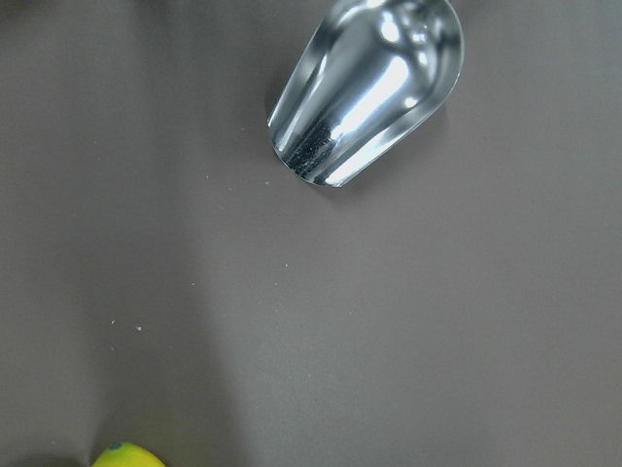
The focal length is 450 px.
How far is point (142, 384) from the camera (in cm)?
33.8
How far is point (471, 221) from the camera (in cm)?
34.9
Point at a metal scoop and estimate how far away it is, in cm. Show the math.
Position in the image: (369, 92)
Opposite edges: (307, 44), (423, 121)
Apparent span = sqrt((423 - 307)^2 + (121 - 44)^2) = 139 px
Actual span ≈ 9.5 cm
Distance = focal length * actual span / apparent span = 450 * 9.5 / 139 = 30.8 cm
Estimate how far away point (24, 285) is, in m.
0.33
